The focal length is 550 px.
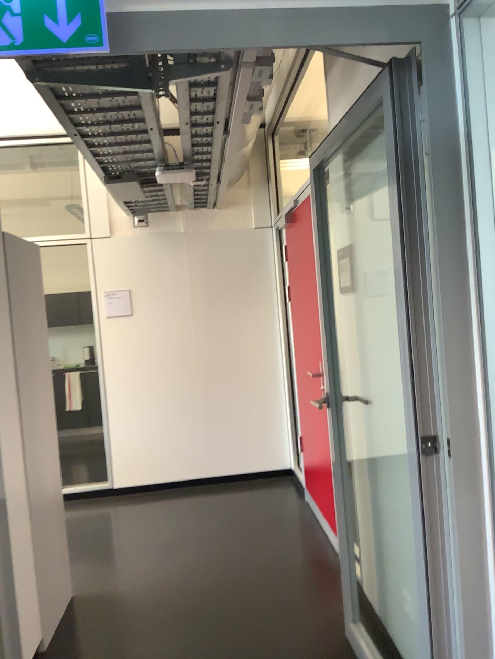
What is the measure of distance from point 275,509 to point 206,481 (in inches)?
33.5

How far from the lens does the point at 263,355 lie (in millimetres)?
4668

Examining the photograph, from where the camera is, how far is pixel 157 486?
15.0ft

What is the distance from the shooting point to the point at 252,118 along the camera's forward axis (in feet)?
7.82

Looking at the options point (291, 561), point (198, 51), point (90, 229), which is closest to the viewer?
point (198, 51)

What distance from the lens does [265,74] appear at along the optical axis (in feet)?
6.36

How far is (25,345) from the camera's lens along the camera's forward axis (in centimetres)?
251

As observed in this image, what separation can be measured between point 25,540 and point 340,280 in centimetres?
174

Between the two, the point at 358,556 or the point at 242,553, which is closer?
the point at 358,556

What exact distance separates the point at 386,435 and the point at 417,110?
116cm

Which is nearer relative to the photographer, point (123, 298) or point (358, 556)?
point (358, 556)

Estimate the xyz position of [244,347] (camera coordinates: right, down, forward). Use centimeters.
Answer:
(-3, 17, 465)

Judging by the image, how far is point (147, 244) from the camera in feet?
15.0

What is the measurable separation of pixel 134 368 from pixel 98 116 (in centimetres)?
262

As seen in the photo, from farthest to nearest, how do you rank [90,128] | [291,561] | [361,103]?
[291,561], [90,128], [361,103]

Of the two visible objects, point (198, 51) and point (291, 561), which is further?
point (291, 561)

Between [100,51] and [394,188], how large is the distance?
2.68ft

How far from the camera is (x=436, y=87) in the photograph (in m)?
1.38

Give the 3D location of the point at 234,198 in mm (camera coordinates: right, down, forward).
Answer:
(-117, -1093, 4652)

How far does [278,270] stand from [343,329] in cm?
220

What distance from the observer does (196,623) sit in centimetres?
260

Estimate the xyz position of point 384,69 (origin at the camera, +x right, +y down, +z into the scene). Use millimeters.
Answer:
(374, -713, 1521)

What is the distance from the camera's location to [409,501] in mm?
1659
